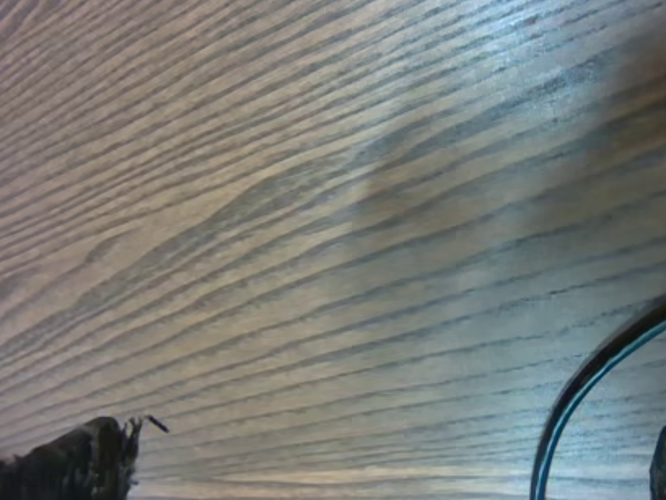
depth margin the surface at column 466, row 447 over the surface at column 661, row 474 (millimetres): 99
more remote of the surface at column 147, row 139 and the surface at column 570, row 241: surface at column 147, row 139
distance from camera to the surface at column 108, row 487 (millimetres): 91
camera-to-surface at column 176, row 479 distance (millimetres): 268
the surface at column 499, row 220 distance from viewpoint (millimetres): 151
